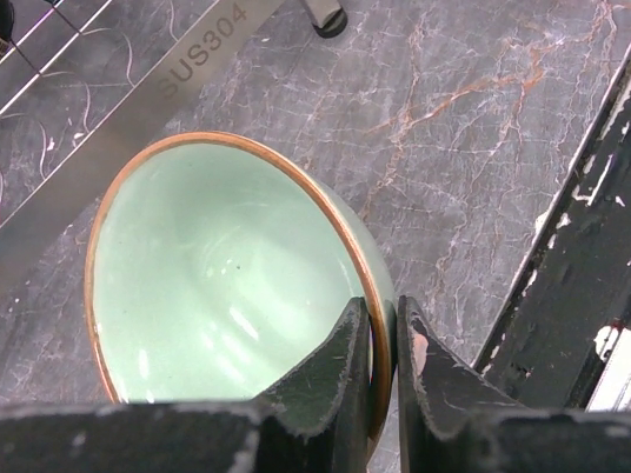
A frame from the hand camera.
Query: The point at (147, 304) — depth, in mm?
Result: 197 millimeters
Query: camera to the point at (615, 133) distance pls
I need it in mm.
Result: 244 millimeters
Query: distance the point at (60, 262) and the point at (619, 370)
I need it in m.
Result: 0.349 meters
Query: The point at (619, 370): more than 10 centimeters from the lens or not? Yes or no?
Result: yes
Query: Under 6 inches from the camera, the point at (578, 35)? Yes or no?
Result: no
